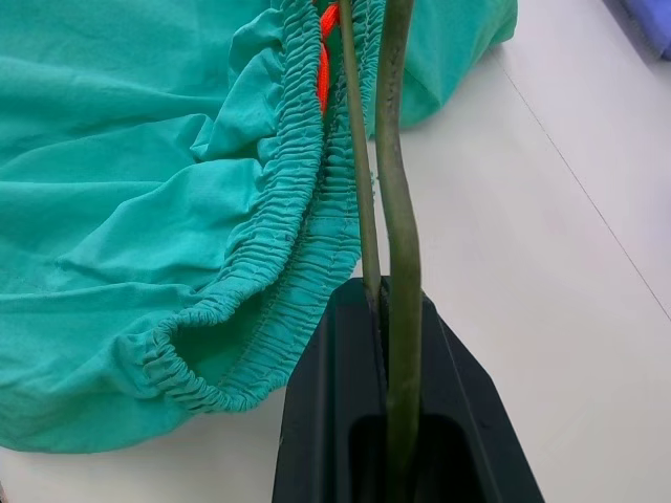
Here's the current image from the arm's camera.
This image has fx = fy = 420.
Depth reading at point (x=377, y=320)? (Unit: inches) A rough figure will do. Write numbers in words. three inches
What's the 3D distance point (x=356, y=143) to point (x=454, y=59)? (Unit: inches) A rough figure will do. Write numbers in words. eight inches
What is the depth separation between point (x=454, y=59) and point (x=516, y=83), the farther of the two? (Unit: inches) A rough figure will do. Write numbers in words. three inches
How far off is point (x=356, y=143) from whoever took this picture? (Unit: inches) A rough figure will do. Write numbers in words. four inches
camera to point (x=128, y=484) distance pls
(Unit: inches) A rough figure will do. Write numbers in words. five inches
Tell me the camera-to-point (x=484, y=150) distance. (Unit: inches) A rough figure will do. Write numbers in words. eleven inches
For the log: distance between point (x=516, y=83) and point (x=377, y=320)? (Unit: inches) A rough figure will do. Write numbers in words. thirteen inches
